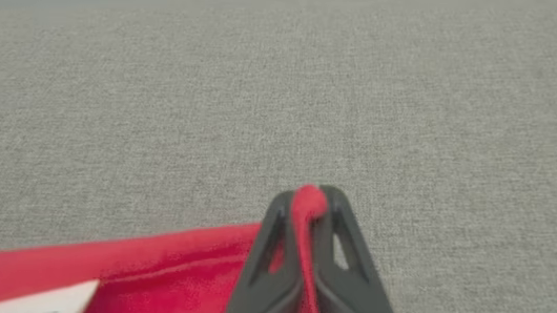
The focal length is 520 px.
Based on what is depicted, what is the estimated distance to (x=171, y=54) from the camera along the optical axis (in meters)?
0.29

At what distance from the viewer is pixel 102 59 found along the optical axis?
11.37 inches

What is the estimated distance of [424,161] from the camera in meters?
0.20

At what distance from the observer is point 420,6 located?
0.30 metres

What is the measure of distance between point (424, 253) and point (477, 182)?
39mm

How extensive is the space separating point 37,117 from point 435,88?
0.617 ft

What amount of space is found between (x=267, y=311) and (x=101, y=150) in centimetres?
17.1

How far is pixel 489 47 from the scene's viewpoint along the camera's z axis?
0.837 ft

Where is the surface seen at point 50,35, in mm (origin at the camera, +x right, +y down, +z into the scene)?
(-139, -75, 325)

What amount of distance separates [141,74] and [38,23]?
12.4 centimetres

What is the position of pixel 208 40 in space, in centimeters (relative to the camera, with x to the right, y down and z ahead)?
(-3.9, -6.5, 29.4)

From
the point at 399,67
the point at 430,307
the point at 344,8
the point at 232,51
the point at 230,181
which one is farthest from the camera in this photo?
the point at 344,8

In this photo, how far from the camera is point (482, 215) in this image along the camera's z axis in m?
0.18

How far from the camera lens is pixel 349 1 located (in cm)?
31.6

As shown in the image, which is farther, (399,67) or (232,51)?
(232,51)

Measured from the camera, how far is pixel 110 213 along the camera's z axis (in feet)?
0.65

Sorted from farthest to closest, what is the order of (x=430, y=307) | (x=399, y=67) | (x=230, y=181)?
(x=399, y=67) > (x=230, y=181) > (x=430, y=307)

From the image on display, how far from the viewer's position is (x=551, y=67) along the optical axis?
23.9 centimetres

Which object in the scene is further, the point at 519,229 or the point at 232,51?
the point at 232,51

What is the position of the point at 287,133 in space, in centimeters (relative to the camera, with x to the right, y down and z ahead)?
(0.4, -1.0, 22.0)

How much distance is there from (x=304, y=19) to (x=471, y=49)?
9.7 centimetres

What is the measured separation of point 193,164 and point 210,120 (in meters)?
0.03

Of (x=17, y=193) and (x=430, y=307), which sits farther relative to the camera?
(x=17, y=193)
